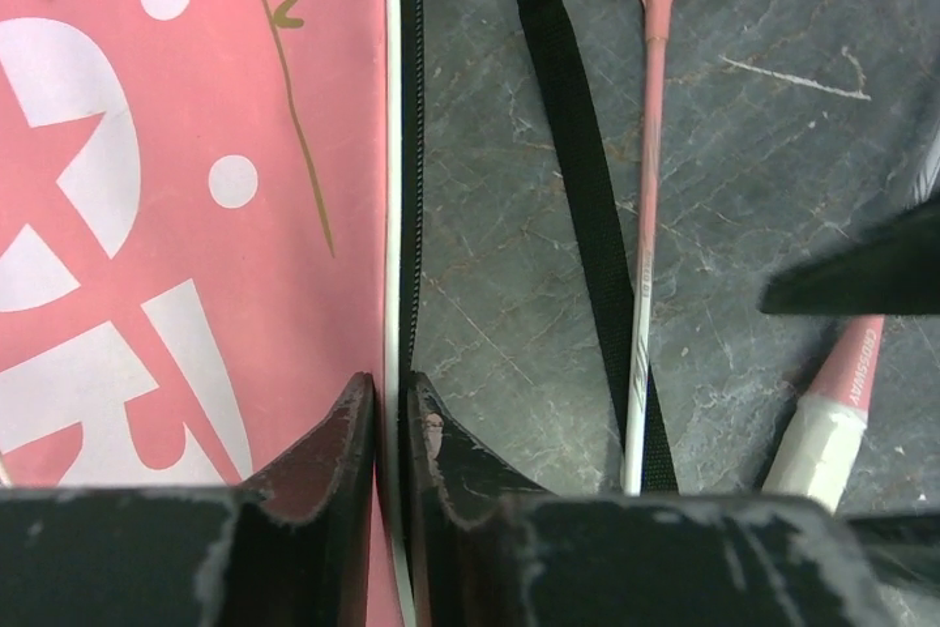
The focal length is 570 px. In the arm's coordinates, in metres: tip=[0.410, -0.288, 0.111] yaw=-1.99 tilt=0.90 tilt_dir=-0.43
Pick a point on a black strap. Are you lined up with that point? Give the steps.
Black strap: at (548, 32)
Spot straight below the gripper: (390, 366)
Offset right in the picture ≈ 0.069 m
Offset up in the picture ≈ 0.142 m
Picture right, in the arm's axes = (cos(yaw), sin(yaw)) = (cos(-1.99), sin(-1.99)) = (-0.407, -0.913)
Picture up, in the arm's axes = (-sin(yaw), cos(yaw)) = (0.913, -0.407)
Move = offset right × picture right + offset up × picture up = 0.069 × (-0.407, -0.913) + 0.142 × (0.913, -0.407) = (0.102, -0.121) m
Target = tip + move = (0.410, -0.288) + (0.102, -0.121) = (0.512, -0.409) m
Length of the move = √(0.102² + (-0.121)²) = 0.158 m
Lined up (within 0.02 m)? 0.158 ≥ 0.02, so no
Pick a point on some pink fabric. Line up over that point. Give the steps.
Pink fabric: at (118, 153)
Spot straight below the gripper: (390, 366)
Offset right in the picture ≈ -0.102 m
Offset up in the picture ≈ 0.082 m
Picture right, in the arm's axes = (cos(yaw), sin(yaw)) = (cos(-1.99), sin(-1.99)) = (-0.407, -0.913)
Picture up, in the arm's axes = (-sin(yaw), cos(yaw)) = (0.913, -0.407)
Move = offset right × picture right + offset up × picture up = -0.102 × (-0.407, -0.913) + 0.082 × (0.913, -0.407) = (0.116, 0.060) m
Target = tip + move = (0.410, -0.288) + (0.116, 0.060) = (0.526, -0.228) m
Length of the move = √(0.116² + 0.060²) = 0.131 m
Lined up before moving (within 0.02 m)? 0.131 ≥ 0.02, so no
